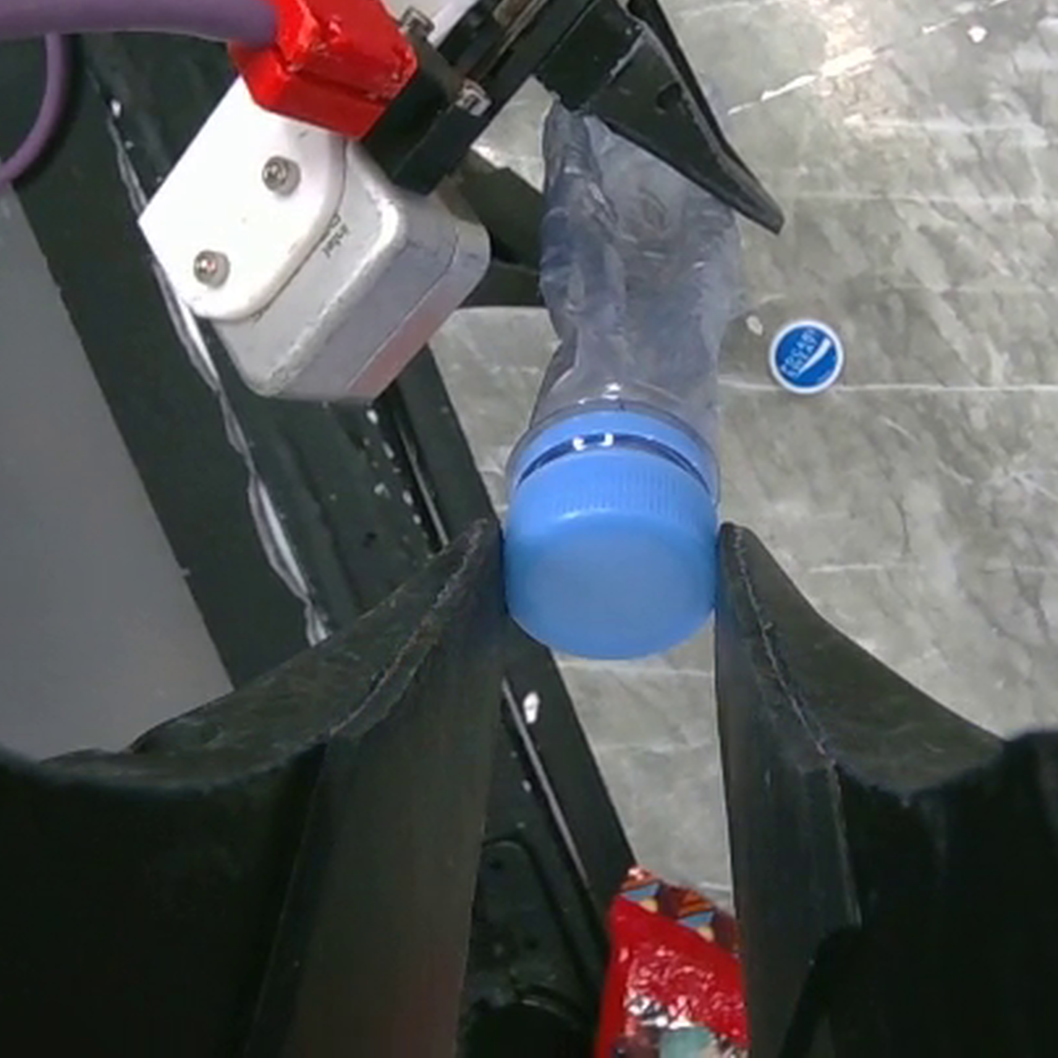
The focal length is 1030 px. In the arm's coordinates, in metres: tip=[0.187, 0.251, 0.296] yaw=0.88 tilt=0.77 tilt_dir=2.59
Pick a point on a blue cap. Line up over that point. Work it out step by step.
Blue cap: at (611, 532)
Spot straight below the gripper: (608, 551)
Offset right in the image ≈ 0.003 m
Offset up in the image ≈ 0.006 m
Image right, in the arm's axes = (cos(yaw), sin(yaw)) = (cos(0.88), sin(0.88)) = (0.637, 0.771)
Image up, in the arm's axes = (-sin(yaw), cos(yaw)) = (-0.771, 0.637)
Move = offset right * image right + offset up * image up = 0.003 * (0.637, 0.771) + 0.006 * (-0.771, 0.637) = (-0.003, 0.006) m
Goal = tip + move = (0.187, 0.251) + (-0.003, 0.006) = (0.184, 0.257) m
Length of the move = sqrt((-0.003)^2 + 0.006^2) = 0.007 m
Lined up to begin with (within 0.02 m)? 0.007 < 0.02, so yes
